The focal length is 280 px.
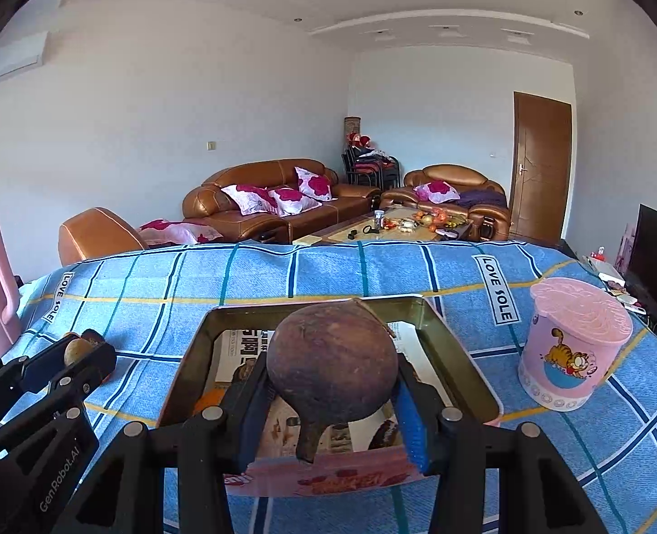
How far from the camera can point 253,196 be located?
2.163m

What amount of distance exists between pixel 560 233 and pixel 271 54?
4.522 meters

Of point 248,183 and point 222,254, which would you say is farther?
point 248,183

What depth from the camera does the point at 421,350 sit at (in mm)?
238

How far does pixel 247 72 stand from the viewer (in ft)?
7.976

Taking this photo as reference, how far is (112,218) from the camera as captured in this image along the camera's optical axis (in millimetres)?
948

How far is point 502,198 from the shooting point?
9.086 ft

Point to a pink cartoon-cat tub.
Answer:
(571,342)

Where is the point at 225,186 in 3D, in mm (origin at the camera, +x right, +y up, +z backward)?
(-927, 739, -2339)

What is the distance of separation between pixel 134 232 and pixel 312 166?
2.611 meters

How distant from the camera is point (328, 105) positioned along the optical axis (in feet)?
11.878

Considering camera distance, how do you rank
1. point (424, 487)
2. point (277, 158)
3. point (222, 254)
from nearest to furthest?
1. point (424, 487)
2. point (222, 254)
3. point (277, 158)

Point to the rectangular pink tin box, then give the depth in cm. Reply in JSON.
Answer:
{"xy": [450, 365], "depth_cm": 19.3}

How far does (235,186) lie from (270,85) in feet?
5.087

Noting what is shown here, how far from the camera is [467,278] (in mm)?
287

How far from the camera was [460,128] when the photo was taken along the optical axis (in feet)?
10.849

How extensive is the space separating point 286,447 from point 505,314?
253 millimetres

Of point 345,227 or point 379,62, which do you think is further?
point 379,62

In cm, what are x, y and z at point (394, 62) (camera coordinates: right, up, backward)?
(101.4, 319.8, -339.0)

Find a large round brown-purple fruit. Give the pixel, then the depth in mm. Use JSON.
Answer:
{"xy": [331, 365], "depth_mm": 83}
